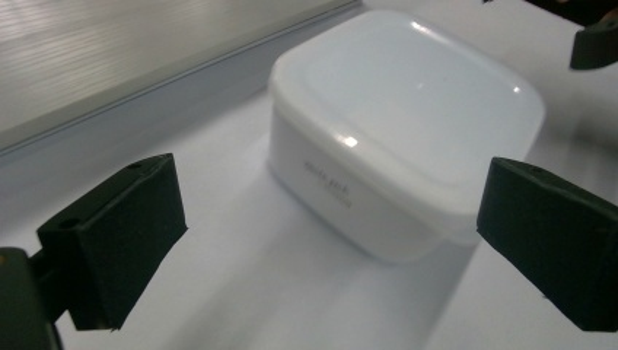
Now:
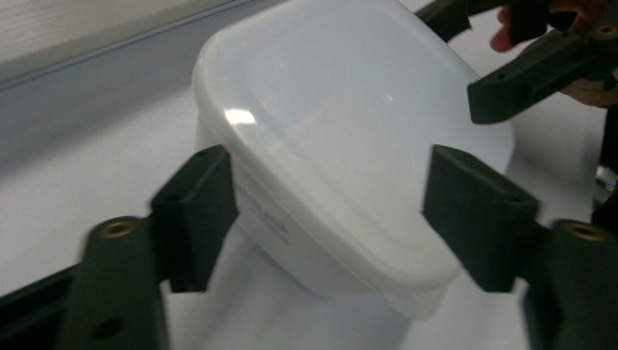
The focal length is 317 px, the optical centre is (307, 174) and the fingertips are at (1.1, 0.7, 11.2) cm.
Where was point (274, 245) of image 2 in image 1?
[337, 212]
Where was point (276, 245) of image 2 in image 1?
[339, 212]
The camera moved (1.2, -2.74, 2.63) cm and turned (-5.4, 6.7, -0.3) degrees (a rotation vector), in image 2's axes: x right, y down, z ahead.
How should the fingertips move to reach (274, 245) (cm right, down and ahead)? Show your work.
In image 1: (337, 212)
Lens distortion: small
Corrected for the turn = (337, 212) rotated by (5.4, -6.7, 0.3) degrees = (300, 182)
Shift in y = 182 - 245 = -63 px
Pixels from centre = 182 - 174 = 8 px
Depth = (focal length * move down - pixels from centre * move ahead) / shift = (317 * (-2.74) - 8 * 2.63) / (-63) = (-868.58 - 21.04) / (-63) = -889.62 / (-63) = 14.1 cm
Right of the camera = (x - centre x) * depth / focal length = (274 - 307) * 14.1 / 317 = -1.5 cm
Down from the camera = (y - centre y) * depth / focal length = (245 - 174) * 14.1 / 317 = 3.2 cm
From the fingertips = (right, down, depth) - fingertips = (-1.5, 3.2, 14.1) - (1.1, 0.7, 11.2) = (-2.6, 2.5, 2.9) cm
Would closing now pinch that exact spot? no
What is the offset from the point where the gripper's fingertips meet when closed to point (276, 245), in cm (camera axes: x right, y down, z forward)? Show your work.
In image 1: (339, 212)
Lens distortion: small
Corrected for the turn = (339, 212) rotated by (5.4, -6.7, 0.3) degrees = (302, 182)
Shift in y = 182 - 245 = -63 px
Pixels from centre = 182 - 174 = 8 px
Depth = (focal length * move down - pixels from centre * move ahead) / shift = (317 * (-2.74) - 8 * 2.63) / (-63) = (-868.58 - 21.04) / (-63) = -889.62 / (-63) = 14.1 cm
Right of the camera = (x - centre x) * depth / focal length = (276 - 307) * 14.1 / 317 = -1.4 cm
Down from the camera = (y - centre y) * depth / focal length = (245 - 174) * 14.1 / 317 = 3.2 cm
From the fingertips = (right, down, depth) - fingertips = (-1.4, 3.2, 14.1) - (1.1, 0.7, 11.2) = (-2.5, 2.5, 2.9) cm
Would closing now pinch that exact spot? no
